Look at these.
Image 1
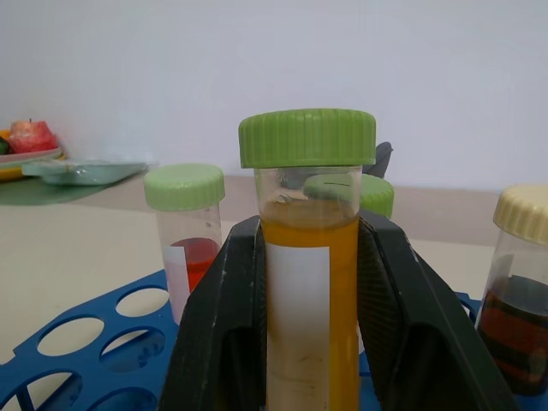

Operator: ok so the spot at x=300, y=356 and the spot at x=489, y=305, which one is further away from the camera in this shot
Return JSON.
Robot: {"result": "spot at x=489, y=305"}
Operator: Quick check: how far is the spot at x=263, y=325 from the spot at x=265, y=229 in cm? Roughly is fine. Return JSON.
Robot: {"result_cm": 2}
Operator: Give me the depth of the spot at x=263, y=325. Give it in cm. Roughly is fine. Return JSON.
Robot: {"result_cm": 7}
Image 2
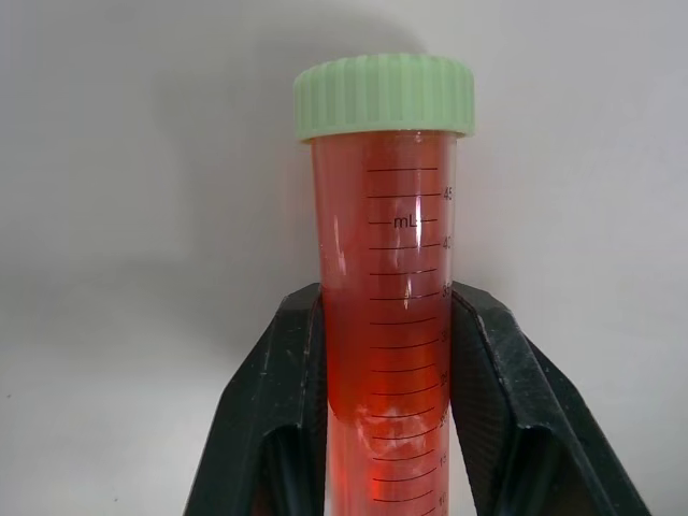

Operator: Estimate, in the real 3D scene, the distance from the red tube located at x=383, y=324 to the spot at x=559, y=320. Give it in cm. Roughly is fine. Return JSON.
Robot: {"result_cm": 6}
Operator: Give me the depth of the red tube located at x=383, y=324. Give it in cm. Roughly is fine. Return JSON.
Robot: {"result_cm": 8}
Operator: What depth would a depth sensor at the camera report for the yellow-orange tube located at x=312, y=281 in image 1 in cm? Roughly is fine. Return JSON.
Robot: {"result_cm": 8}
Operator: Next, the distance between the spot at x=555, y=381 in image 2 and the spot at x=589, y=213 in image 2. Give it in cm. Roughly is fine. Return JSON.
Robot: {"result_cm": 6}
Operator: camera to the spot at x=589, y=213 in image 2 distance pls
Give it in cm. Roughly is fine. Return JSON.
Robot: {"result_cm": 10}
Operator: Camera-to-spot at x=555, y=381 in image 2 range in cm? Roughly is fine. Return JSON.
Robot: {"result_cm": 6}
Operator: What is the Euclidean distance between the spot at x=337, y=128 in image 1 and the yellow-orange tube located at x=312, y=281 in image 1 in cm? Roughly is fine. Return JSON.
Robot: {"result_cm": 3}
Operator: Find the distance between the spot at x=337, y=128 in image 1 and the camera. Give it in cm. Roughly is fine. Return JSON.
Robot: {"result_cm": 7}
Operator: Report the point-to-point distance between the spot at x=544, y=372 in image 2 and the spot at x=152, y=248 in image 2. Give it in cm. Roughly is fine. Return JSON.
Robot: {"result_cm": 9}
